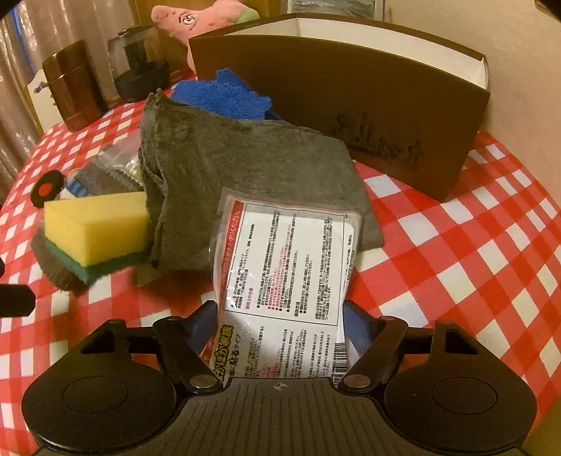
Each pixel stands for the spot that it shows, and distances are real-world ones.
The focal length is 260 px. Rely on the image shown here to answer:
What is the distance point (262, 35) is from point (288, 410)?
0.27m

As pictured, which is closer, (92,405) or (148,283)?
(92,405)

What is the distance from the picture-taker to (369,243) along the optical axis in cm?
18.4

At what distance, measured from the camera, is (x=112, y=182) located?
0.689ft

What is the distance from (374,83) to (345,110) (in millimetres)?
41

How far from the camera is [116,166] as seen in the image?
0.708 feet

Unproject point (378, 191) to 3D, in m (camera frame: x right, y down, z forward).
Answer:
(0.086, -0.046, 0.218)

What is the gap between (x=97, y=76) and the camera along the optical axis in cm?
37.4

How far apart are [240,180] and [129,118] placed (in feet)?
1.17

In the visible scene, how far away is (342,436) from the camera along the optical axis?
0.130ft

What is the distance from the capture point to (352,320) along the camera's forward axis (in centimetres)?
11.7

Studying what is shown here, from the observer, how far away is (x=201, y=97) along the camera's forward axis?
0.701 ft

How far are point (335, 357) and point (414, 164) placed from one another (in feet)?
0.55

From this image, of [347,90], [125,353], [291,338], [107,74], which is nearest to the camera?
[125,353]

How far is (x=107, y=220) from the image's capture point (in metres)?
0.12

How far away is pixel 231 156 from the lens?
0.20 m

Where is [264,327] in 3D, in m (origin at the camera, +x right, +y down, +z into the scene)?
(-0.008, 0.044, 0.136)

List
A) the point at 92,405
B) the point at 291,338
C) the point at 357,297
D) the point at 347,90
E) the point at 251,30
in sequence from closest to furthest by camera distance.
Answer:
the point at 92,405
the point at 291,338
the point at 357,297
the point at 347,90
the point at 251,30

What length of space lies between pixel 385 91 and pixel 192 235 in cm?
17.5

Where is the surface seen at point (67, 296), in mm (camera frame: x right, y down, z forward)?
(-200, 49, 185)

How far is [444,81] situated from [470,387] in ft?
0.58

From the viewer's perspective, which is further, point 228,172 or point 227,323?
point 228,172

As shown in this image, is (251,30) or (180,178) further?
(251,30)
